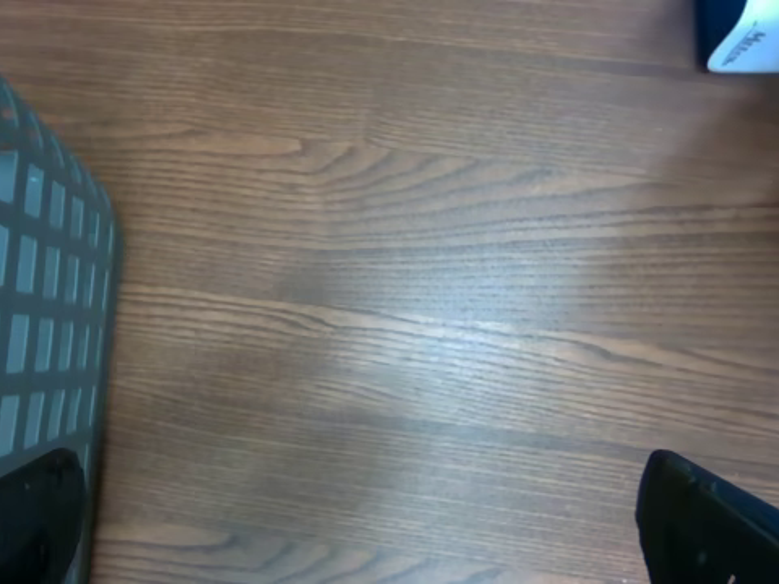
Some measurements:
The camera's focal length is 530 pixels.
Is the white barcode scanner @ column 760, row 34 within a radius of 20 inches around the gripper fingertips?
A. No
B. Yes
Answer: B. Yes
